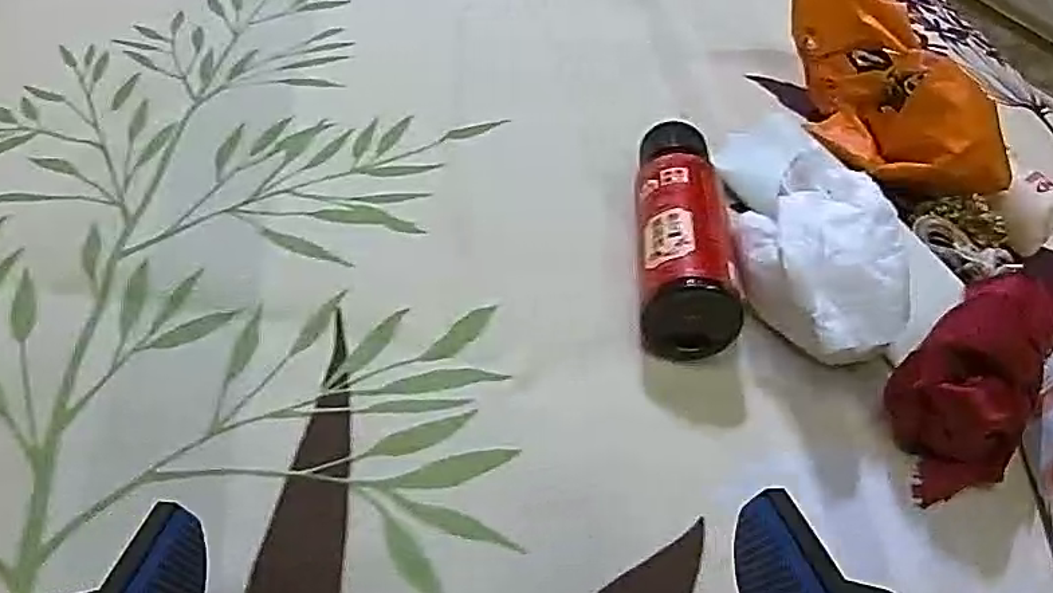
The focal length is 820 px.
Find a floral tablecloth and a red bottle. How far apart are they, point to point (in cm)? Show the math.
Floral tablecloth: pixel (325, 44), depth: about 26.9 cm
Red bottle: pixel (683, 242), depth: about 18.0 cm
Gap across the image: about 12.2 cm
Depth gap = 26.9 - 18.0 = 8.9 cm
Straight-line distance = sqrt(gap across the image^2 + depth gap^2) = sqrt(12.2^2 + 8.9^2) = 15.1 cm
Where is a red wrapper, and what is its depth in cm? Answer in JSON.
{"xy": [975, 380], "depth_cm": 15.4}
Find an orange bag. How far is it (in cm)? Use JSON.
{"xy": [895, 98], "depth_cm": 21.5}
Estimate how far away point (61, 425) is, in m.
0.157
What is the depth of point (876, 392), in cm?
18.1
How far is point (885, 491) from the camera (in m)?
0.162
